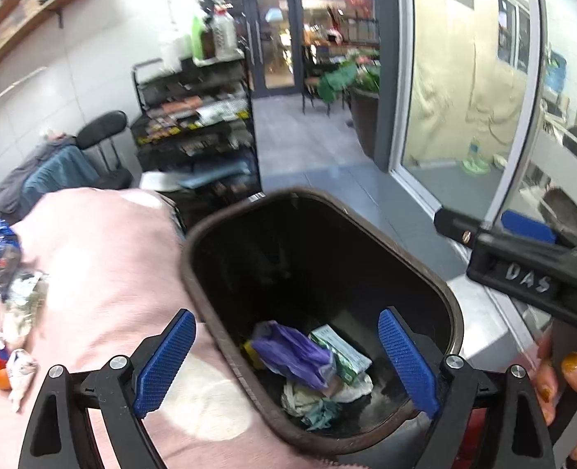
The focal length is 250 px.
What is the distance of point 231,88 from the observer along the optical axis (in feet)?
2.136

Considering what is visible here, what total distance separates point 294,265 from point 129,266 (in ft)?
0.876

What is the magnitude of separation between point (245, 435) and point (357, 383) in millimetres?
341

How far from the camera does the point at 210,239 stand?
301mm

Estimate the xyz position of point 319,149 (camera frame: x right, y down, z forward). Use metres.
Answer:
(0.269, -0.745, 2.128)

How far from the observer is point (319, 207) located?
0.336 m

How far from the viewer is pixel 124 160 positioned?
1.058 meters

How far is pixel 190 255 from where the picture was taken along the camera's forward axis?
26.2 centimetres

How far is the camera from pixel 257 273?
38.5cm

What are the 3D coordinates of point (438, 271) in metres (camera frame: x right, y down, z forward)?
(0.664, 0.158, 0.972)

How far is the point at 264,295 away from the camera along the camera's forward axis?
426mm

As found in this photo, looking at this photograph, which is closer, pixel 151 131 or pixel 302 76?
pixel 151 131

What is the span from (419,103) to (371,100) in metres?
0.409

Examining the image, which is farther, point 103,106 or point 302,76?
point 302,76

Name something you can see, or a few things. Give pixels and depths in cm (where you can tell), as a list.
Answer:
- pink cloth (105, 261): 19.1 cm
- crumpled purple bag (294, 352): 39.4 cm
- blue foil packet (4, 249)
- green-and-white packet (342, 350): 40.2 cm
- brown bin (449, 302): 20.3 cm

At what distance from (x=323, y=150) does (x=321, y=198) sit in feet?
6.357

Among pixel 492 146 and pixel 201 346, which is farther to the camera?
pixel 492 146

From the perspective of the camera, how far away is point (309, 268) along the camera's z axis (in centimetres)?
42.0
